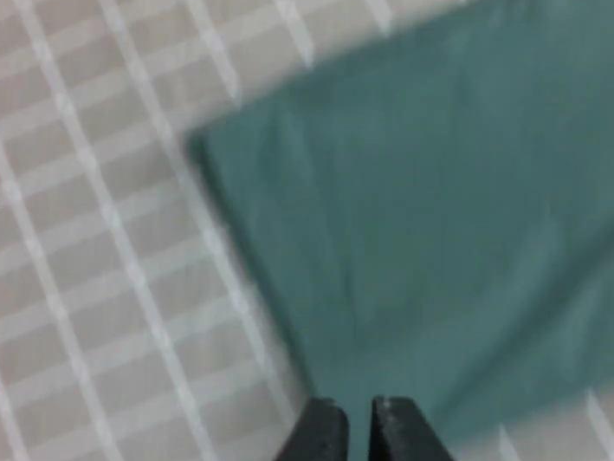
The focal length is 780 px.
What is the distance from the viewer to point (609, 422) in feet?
1.229

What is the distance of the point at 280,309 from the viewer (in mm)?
414

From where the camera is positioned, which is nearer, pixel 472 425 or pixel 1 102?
pixel 472 425

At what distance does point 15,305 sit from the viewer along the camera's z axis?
1.444 ft

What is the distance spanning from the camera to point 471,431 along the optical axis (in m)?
0.384

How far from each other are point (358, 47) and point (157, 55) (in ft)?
0.383

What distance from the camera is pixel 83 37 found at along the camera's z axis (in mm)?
471

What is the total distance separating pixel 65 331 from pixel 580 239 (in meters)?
0.277

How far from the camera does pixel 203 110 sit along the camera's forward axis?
448mm

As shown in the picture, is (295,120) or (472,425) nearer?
(472,425)

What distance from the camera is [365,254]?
0.412 meters

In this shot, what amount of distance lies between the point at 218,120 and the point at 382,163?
0.316 feet

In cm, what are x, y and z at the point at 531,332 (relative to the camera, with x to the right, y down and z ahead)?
(11.3, 5.1, 38.8)

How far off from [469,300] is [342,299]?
0.066m

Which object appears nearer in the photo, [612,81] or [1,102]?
[612,81]

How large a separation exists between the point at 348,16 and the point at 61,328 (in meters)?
0.236

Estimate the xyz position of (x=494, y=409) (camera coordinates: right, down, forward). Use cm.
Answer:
(9.3, 8.9, 38.4)

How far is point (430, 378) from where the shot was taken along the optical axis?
1.285 feet

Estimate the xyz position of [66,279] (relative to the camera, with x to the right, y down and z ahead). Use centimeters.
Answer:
(-13.3, 2.7, 43.9)

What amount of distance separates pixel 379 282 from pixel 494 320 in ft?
0.202

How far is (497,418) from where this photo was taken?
0.383 m
